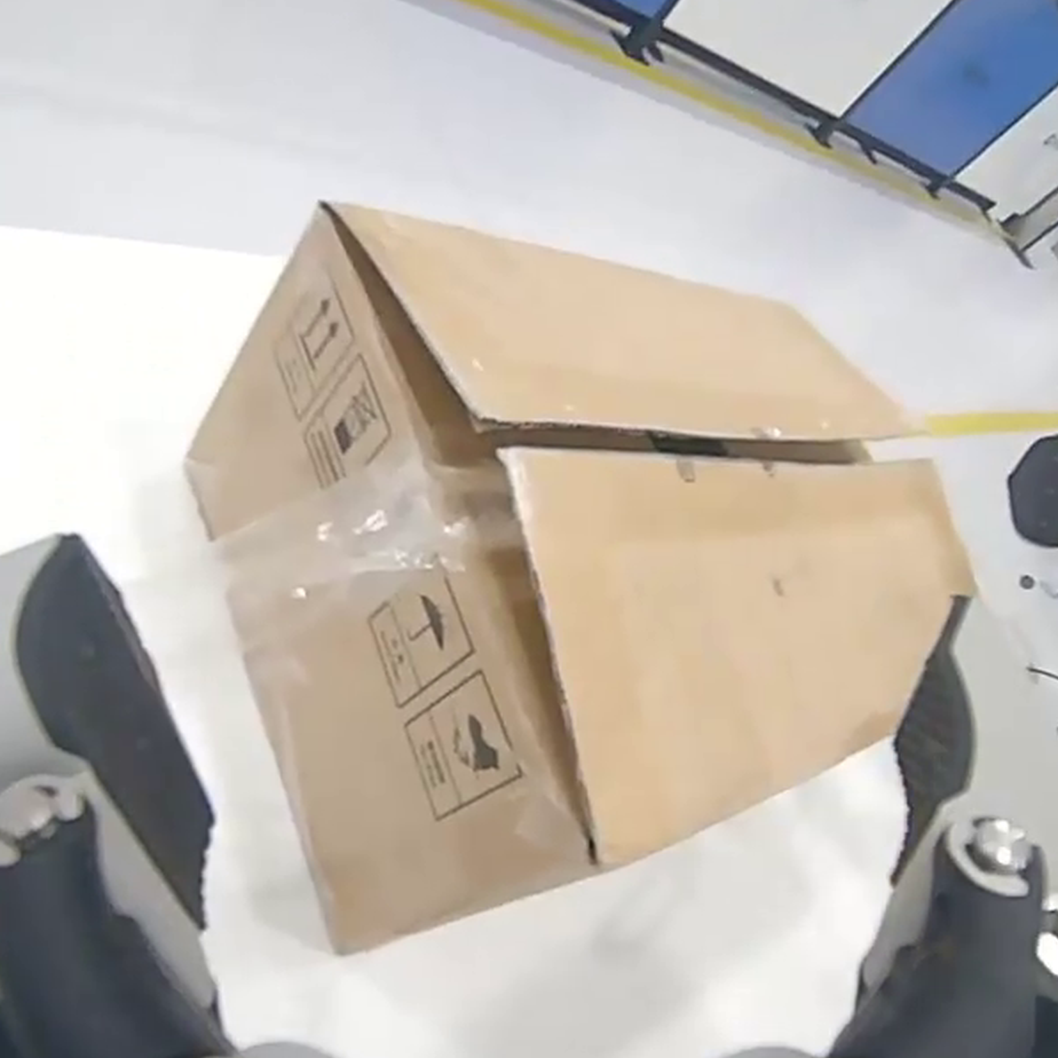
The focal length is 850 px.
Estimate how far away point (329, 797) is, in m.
0.318
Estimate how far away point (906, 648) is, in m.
0.376
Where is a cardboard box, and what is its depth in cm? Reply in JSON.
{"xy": [577, 572], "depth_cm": 24.8}
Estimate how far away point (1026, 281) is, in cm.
503.1
